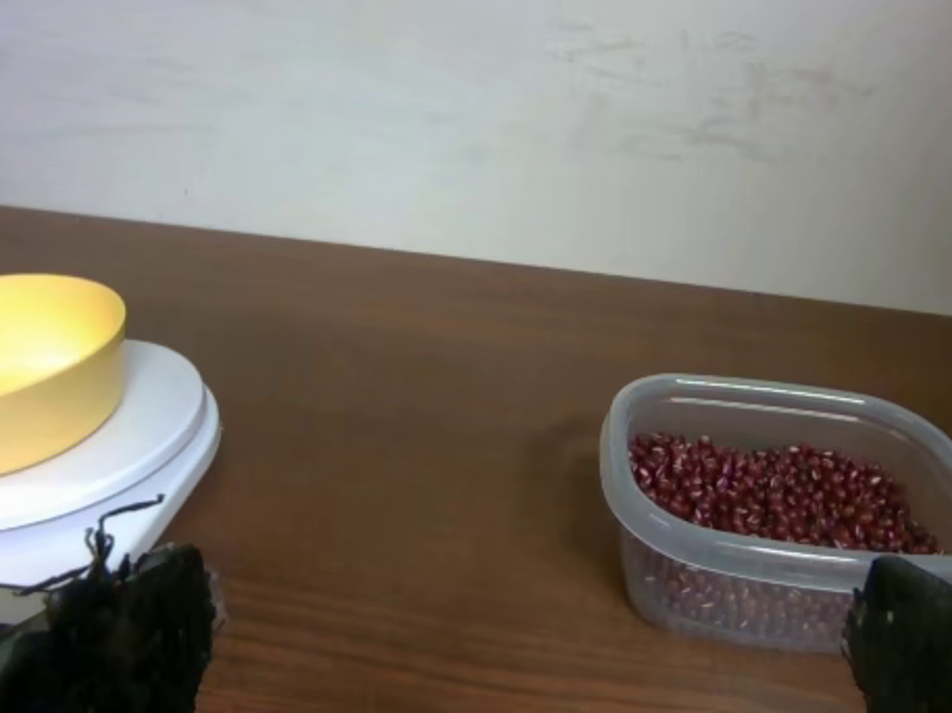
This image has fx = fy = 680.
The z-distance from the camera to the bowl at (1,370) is 34.2cm.
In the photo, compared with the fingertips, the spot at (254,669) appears lower.
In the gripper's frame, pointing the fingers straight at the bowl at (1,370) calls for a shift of 27.7cm left and 8.6cm down.
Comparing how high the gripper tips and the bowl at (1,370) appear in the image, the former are lower.
